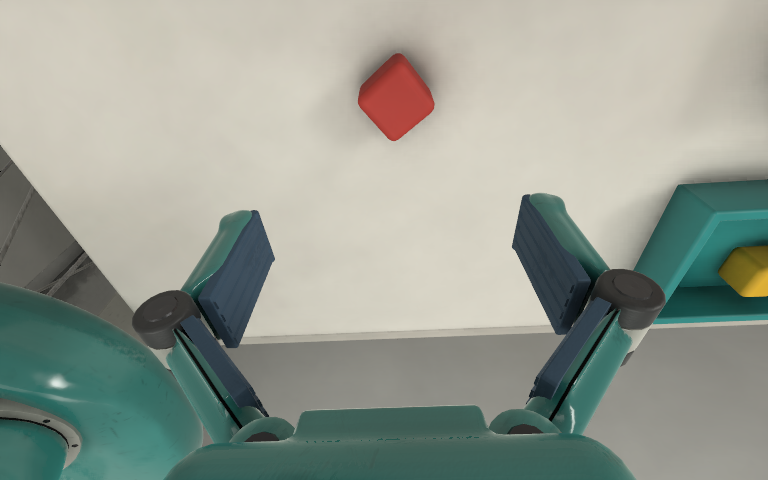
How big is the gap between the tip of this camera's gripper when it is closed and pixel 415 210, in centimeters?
19.0

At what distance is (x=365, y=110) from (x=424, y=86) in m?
0.043

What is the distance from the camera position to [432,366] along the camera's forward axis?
0.840m

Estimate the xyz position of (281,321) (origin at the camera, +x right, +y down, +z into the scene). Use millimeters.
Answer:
(-125, 99, 426)

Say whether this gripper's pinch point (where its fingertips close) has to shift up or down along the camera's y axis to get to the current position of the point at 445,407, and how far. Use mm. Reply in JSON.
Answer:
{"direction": "down", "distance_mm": 34}

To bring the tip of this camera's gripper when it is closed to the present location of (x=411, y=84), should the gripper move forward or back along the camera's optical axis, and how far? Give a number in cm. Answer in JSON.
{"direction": "forward", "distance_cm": 8.4}

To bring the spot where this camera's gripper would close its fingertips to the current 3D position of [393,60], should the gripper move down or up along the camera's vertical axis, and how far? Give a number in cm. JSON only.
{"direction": "up", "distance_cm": 11.0}

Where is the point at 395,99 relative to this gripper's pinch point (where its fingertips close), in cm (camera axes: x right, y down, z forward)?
(0.5, -8.6, 9.0)

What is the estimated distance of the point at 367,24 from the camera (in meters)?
0.231

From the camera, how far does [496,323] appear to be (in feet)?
1.401

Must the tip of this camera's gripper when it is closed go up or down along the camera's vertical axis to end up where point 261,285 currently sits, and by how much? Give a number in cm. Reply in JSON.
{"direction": "down", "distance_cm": 2.2}

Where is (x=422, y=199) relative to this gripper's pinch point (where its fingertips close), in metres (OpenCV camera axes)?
(0.032, -0.032, 0.180)

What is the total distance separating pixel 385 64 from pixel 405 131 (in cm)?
4.5

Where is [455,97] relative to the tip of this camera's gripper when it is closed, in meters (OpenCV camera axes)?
(0.051, -0.101, 0.124)

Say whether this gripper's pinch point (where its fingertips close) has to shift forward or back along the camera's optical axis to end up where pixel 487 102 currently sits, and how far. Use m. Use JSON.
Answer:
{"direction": "forward", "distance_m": 0.126}

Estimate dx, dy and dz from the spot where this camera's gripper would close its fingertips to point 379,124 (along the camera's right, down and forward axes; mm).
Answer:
(-5, -73, 101)

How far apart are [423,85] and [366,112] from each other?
4.2 cm

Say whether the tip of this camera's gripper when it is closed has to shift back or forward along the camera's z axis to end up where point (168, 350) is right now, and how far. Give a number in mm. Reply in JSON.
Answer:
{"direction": "back", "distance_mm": 43}

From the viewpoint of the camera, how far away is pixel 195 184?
0.307 metres

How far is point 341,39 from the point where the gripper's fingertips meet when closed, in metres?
0.167
